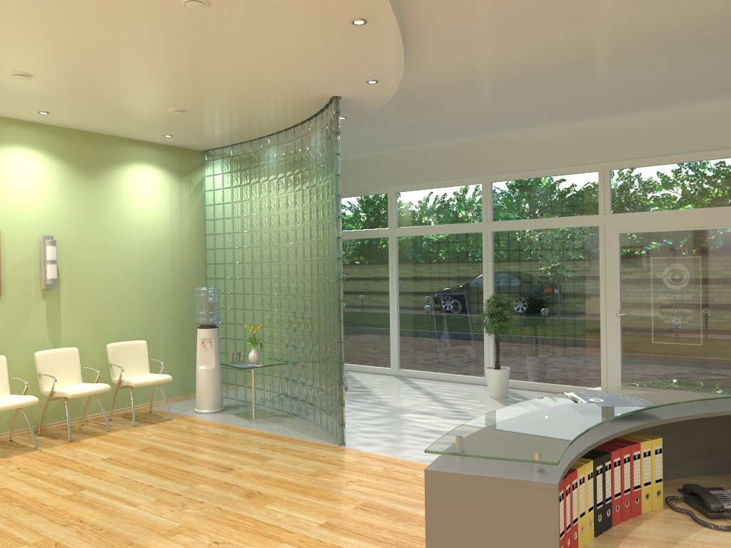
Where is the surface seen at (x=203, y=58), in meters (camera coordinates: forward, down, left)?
(4.90, -1.67, 1.26)

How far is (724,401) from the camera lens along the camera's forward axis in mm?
2833

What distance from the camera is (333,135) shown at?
6.11m

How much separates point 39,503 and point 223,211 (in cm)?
455

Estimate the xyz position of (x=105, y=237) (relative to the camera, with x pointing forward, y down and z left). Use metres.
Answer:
(7.52, -0.43, 3.09)

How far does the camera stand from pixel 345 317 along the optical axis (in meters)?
10.6

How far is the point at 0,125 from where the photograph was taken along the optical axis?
6588 mm

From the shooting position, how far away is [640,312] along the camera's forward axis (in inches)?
308

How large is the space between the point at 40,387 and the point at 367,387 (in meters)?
4.24

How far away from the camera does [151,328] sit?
801 cm

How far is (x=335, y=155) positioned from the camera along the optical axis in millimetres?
6044

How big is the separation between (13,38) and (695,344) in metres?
7.47

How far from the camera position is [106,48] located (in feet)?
15.3

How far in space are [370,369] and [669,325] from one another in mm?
4565

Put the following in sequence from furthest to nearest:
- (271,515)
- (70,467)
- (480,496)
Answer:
(70,467) > (271,515) > (480,496)

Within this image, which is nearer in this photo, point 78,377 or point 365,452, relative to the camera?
point 365,452

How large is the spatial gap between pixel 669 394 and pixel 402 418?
4660 mm

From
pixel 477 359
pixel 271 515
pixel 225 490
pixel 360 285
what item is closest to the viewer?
pixel 271 515

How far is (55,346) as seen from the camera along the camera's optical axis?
7028 mm

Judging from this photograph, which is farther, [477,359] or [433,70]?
[477,359]

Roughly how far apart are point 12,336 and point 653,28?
669 cm

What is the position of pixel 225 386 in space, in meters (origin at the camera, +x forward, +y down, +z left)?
(8.46, 1.50, 1.87)

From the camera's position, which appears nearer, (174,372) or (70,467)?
(70,467)
